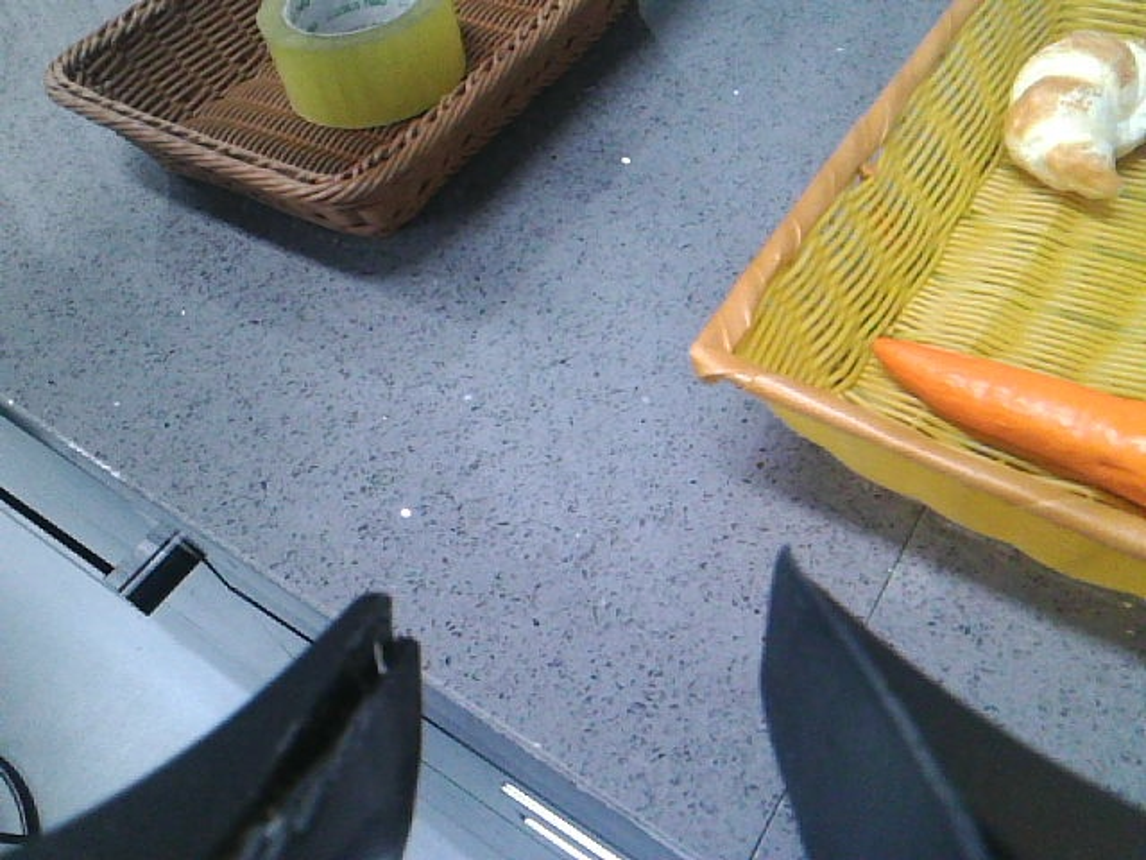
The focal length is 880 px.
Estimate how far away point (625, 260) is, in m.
0.442
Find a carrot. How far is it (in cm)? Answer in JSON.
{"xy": [1021, 409], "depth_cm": 30.9}
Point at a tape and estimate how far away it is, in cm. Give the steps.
Pixel: (367, 63)
Opposite edges: (274, 64), (464, 64)
Apparent size = 464 - 274 = 190 px
Real size ≈ 10.6 cm
Distance from the camera = focal length · real size / apparent size = 880 · 10.6 / 190 = 49.1 cm
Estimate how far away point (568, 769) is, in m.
0.295
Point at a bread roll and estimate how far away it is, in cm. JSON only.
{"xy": [1075, 111], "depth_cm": 39.4}
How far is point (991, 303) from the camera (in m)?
0.383
